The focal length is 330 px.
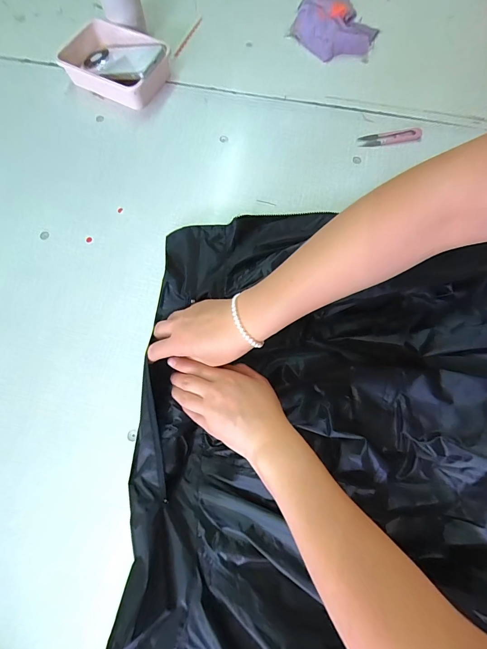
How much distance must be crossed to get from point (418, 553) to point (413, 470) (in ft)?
0.27

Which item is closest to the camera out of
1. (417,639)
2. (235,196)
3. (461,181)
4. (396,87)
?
(417,639)

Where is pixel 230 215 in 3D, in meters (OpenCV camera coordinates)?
(-0.021, -0.168, 0.502)

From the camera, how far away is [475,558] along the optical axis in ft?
1.13

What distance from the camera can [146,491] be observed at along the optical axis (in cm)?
34.8

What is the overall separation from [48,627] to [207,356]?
330 millimetres

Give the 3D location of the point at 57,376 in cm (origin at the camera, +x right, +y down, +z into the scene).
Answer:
(-24.4, 6.8, 42.8)

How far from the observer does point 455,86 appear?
0.84 metres

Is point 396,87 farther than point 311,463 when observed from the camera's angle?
Yes

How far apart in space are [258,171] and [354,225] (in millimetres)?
304

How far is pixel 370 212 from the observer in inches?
10.77

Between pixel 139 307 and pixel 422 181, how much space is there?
358 millimetres

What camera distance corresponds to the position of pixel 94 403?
0.42 m

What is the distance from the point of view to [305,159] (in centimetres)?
53.8

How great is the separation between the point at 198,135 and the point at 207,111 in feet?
0.19

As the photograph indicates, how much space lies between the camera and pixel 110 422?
1.344 feet

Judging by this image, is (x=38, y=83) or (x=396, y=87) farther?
(x=396, y=87)

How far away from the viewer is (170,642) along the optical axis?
1.058 feet

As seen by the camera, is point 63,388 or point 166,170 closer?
point 63,388

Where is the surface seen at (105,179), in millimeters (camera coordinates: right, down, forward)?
(-221, -232, 523)

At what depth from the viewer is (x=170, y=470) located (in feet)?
1.19

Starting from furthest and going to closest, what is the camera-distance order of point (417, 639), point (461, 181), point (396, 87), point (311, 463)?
1. point (396, 87)
2. point (311, 463)
3. point (461, 181)
4. point (417, 639)

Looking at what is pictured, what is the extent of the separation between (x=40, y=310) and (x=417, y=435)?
1.692 ft
